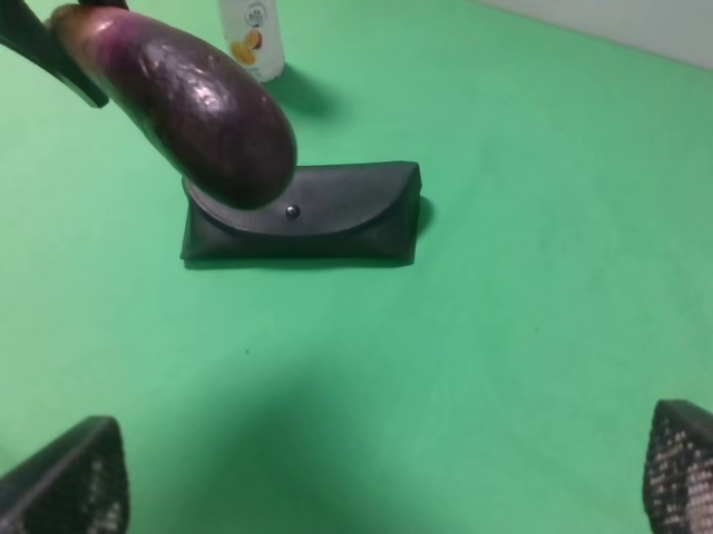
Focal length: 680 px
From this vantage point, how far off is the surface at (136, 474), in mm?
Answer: Estimated at 387 millimeters.
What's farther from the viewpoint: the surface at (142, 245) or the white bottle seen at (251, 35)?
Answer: The white bottle seen at (251, 35), I'd say.
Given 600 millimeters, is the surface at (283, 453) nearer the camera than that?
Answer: yes
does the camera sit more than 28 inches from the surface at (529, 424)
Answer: no
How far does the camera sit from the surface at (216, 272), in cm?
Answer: 48.2 centimeters, roughly.
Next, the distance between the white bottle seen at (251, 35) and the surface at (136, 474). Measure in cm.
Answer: About 38.8 centimeters, straight-line.
